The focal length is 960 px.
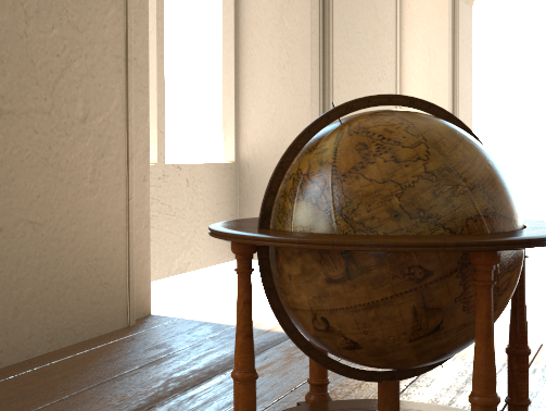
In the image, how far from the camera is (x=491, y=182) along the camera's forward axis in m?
3.17

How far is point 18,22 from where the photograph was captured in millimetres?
5605

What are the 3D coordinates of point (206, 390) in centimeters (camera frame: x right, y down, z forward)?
(-35, 97, 504)

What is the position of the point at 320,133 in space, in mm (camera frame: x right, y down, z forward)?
(163, -249, 3342)

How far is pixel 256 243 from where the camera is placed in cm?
302

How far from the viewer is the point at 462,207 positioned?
120 inches

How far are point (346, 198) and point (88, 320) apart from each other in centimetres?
373

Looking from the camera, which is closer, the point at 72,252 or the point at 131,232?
the point at 72,252

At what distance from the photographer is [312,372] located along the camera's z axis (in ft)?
13.0

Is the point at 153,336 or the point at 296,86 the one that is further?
the point at 296,86

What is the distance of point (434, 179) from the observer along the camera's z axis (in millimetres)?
3062

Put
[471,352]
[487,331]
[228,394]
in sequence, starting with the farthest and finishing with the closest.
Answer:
1. [471,352]
2. [228,394]
3. [487,331]

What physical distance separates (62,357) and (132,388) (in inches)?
36.9

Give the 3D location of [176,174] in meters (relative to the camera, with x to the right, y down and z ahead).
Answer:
(-0.99, -0.32, 9.78)

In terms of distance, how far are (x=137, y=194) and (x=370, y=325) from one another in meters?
4.31

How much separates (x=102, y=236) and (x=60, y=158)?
742 mm

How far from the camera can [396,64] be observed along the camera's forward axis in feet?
46.3

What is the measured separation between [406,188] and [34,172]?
3323 mm

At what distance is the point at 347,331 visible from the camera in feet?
10.3

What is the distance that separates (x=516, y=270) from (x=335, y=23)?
850 cm

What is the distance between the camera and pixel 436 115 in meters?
3.50

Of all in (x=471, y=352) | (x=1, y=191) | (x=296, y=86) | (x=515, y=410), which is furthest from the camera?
(x=296, y=86)
